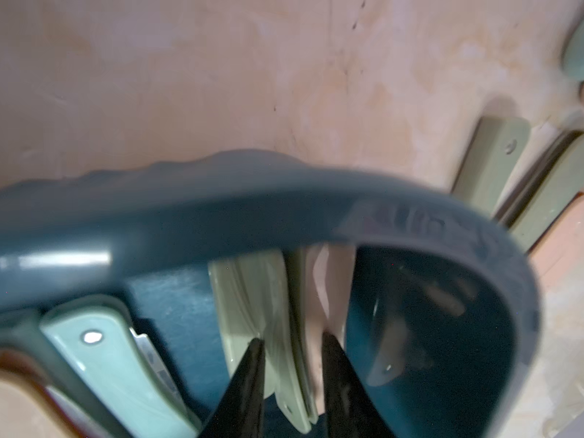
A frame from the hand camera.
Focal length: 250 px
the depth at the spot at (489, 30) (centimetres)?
About 8.6 cm from the camera.
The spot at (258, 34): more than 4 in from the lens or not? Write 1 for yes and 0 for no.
0
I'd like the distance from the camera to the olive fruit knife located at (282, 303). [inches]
Estimated at 3.5 in.
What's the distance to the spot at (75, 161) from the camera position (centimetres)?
The camera is 7.4 cm from the spot at (75, 161).
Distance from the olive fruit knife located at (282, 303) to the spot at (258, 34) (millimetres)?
About 81 mm, straight-line.
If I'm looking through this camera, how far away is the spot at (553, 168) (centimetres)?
The camera is 11.6 cm from the spot at (553, 168).
